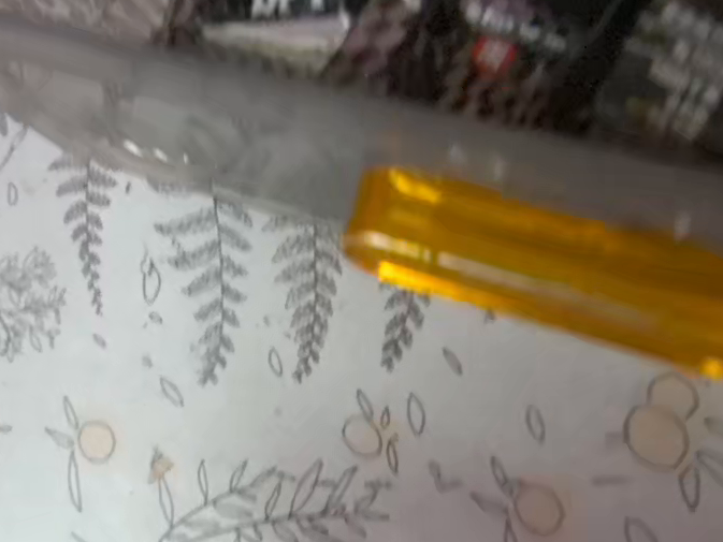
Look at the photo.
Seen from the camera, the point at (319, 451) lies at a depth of 14.2 cm.
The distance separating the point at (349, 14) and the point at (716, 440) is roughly 9.5 cm.
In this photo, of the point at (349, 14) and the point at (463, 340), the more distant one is the point at (463, 340).
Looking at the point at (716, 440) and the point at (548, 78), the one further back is the point at (716, 440).
